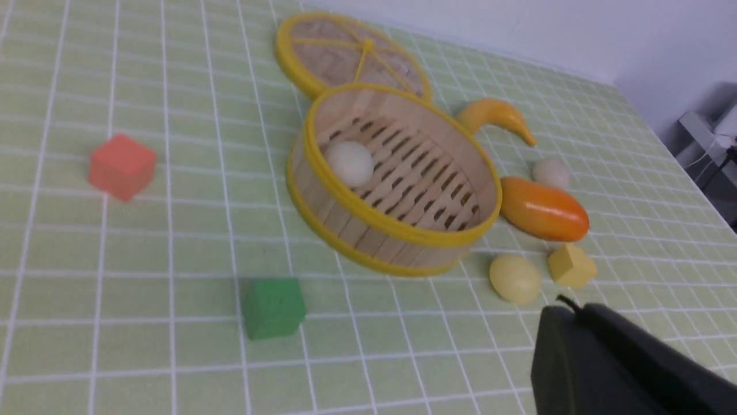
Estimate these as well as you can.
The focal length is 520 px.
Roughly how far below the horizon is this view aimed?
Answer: roughly 40 degrees
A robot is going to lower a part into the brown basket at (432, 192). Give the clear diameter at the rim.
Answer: roughly 21.0cm
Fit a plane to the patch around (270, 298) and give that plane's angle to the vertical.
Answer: roughly 88 degrees
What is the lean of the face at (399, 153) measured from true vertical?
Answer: roughly 87 degrees
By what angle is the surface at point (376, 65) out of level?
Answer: roughly 9 degrees
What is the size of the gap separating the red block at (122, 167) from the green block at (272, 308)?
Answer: roughly 12.0cm
